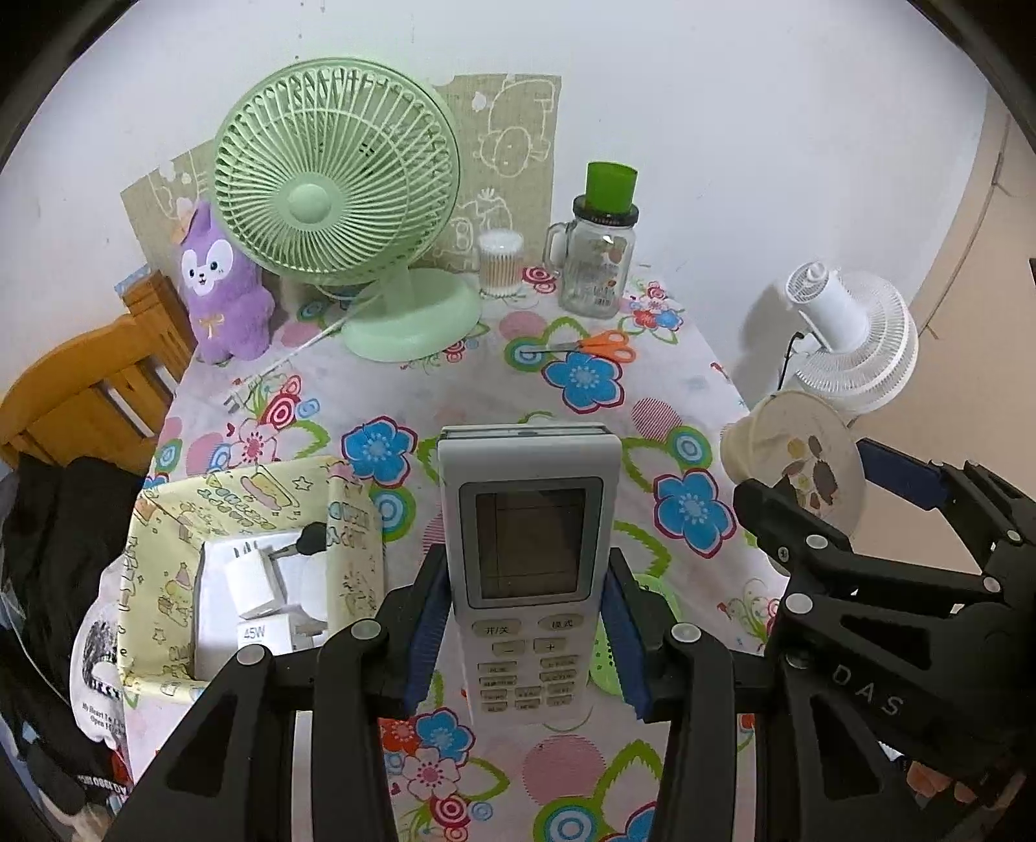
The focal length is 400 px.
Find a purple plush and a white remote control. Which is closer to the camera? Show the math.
Purple plush: at (228, 299), depth ≈ 35.6 cm
White remote control: at (526, 495), depth ≈ 9.3 cm
Depths: 9.3 < 35.6
Closer: white remote control
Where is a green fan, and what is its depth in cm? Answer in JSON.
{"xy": [336, 168], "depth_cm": 19.6}
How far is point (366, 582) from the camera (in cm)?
23.0
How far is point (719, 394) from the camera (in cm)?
40.3
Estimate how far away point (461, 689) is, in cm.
24.2
